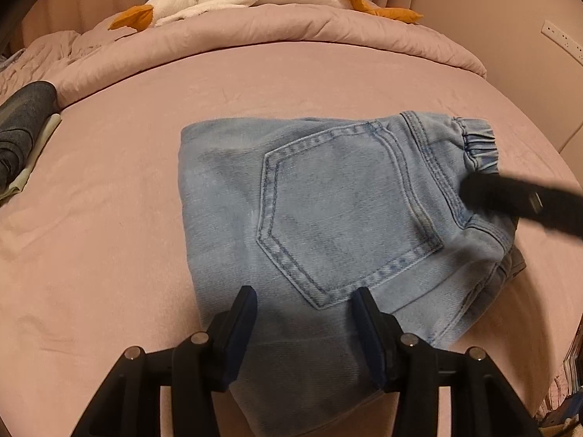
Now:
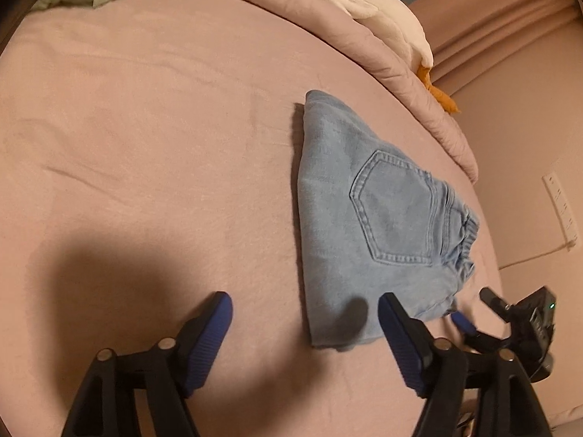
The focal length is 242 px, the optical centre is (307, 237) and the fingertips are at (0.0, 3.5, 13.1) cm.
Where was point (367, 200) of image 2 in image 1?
[284, 229]
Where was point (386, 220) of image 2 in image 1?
[320, 240]
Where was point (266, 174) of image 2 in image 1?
[165, 268]
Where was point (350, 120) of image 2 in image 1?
[218, 141]
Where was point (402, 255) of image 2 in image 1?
[372, 273]
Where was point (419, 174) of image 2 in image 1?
[357, 134]
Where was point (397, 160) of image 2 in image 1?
[309, 140]
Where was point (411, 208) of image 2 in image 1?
[359, 194]
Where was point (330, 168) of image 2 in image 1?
[209, 230]
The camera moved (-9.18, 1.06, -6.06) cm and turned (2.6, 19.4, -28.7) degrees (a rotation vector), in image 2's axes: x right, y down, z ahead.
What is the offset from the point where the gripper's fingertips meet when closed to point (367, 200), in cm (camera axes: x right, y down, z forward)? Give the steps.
Match in image 1: (284, 229)
Lens distortion: small
Without the rotation = (284, 229) rotated by (-2.6, -19.4, 28.7) degrees = (204, 207)
Shift in x = 204 - 367 = -163 px
Pixels from centre = 204 - 307 = -103 px
Depth = (focal length × move right - pixels from centre × move ahead) / shift = (242 × (-9.18) - (-103) × (-6.06)) / (-163) = (-2221.56 - 624.18) / (-163) = -2845.74 / (-163) = 17.5 cm
Right of the camera ≈ 4.5 cm
Down from the camera ≈ -2.7 cm
From the fingertips = (right, down, depth) - fingertips = (4.5, -2.7, 17.5) - (0.0, 3.5, 13.1) = (4.5, -6.2, 4.4) cm
Between the fingers? no
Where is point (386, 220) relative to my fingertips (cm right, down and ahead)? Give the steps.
Match in image 1: (320, 240)
Lens distortion: small
Without the rotation = (320, 240) rotated by (-2.6, -19.4, 28.7) degrees = (234, 236)
Shift in x = 234 - 386 = -152 px
Pixels from centre = 234 - 307 = -73 px
Depth = (focal length × move right - pixels from centre × move ahead) / shift = (242 × (-9.18) - (-73) × (-6.06)) / (-152) = (-2221.56 - 442.38) / (-152) = -2663.94 / (-152) = 17.5 cm
Right of the camera ≈ 6.0 cm
Down from the camera ≈ -1.3 cm
From the fingertips = (right, down, depth) - fingertips = (6.0, -1.3, 17.5) - (0.0, 3.5, 13.1) = (6.0, -4.8, 4.4) cm
Between the fingers? no
